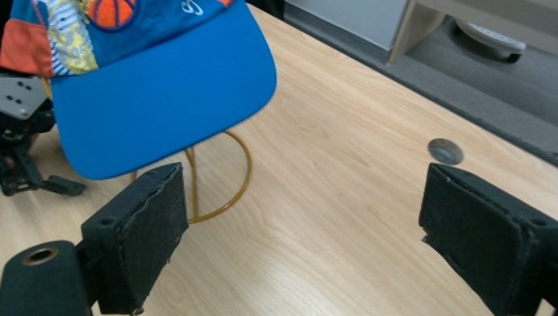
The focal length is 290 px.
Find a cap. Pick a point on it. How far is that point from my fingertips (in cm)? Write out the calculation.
Where the fingertips would meet: pixel (301, 174), depth: about 11.2 cm
Cap: pixel (157, 66), depth: about 19.1 cm
Ahead = object depth - fingertip depth = 19.1 - 11.2 = 7.9 cm
Right of the fingertips: about -9.0 cm
Down from the fingertips: about -6.8 cm
Total distance = sqrt(ahead^2 + right^2 + down^2) = sqrt(7.9^2 + (-9.0)^2 + (-6.8)^2) = 13.8 cm
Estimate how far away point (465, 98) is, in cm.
142.0
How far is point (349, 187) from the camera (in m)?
0.37
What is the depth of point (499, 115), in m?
1.35
